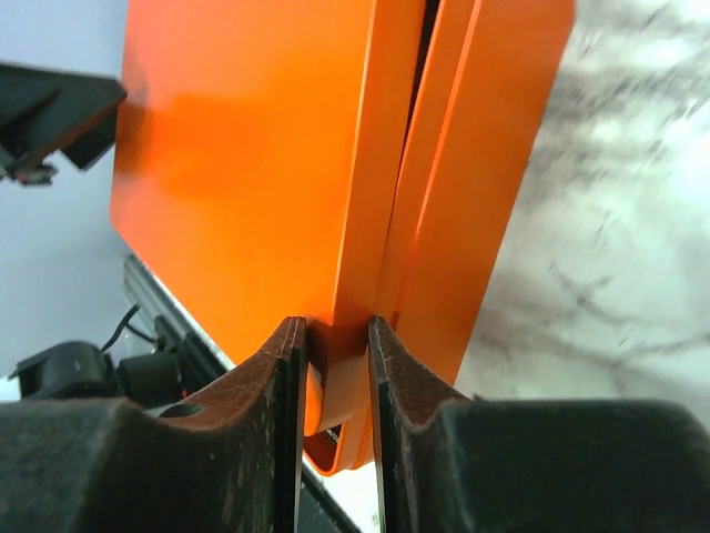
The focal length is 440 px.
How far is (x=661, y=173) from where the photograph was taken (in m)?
0.13

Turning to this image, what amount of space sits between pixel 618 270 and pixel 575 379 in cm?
4.2

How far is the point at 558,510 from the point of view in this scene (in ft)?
0.10

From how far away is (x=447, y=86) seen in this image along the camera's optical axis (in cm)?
12.0

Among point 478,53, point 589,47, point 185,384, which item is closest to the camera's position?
point 478,53

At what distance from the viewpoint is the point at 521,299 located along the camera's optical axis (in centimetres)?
16.8

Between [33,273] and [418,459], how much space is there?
75.9 cm

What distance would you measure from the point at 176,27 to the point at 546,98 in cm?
18.4

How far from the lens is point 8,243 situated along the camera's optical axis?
599 millimetres

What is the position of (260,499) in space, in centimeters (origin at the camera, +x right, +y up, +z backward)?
(-1.8, -4.2, -7.8)

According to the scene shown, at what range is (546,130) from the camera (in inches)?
6.08

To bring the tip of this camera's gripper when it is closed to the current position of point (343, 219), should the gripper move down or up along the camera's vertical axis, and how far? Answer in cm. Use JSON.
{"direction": "up", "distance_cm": 3.4}

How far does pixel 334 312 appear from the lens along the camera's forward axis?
0.13 m

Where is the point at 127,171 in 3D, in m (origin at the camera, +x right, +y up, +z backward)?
(-0.163, 0.069, -0.304)

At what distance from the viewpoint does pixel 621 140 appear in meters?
0.14

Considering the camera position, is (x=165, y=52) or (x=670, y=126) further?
(x=165, y=52)

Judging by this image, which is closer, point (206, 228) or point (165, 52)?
point (206, 228)

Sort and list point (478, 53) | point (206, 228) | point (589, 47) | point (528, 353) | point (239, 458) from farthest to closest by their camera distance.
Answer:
point (206, 228) → point (528, 353) → point (589, 47) → point (478, 53) → point (239, 458)

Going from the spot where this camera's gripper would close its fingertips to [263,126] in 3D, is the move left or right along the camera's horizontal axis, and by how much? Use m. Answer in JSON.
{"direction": "left", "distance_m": 0.028}

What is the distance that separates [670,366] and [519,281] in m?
0.06

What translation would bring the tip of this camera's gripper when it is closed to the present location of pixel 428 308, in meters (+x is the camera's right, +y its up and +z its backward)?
(0.031, 0.006, -0.008)

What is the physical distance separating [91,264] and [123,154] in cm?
45.4

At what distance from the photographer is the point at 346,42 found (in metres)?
0.12

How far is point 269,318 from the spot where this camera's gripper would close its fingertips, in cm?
3.0

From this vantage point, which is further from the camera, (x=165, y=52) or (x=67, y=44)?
(x=67, y=44)

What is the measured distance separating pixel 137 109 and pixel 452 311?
0.24 metres

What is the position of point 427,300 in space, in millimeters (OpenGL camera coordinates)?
(24, -11, -154)
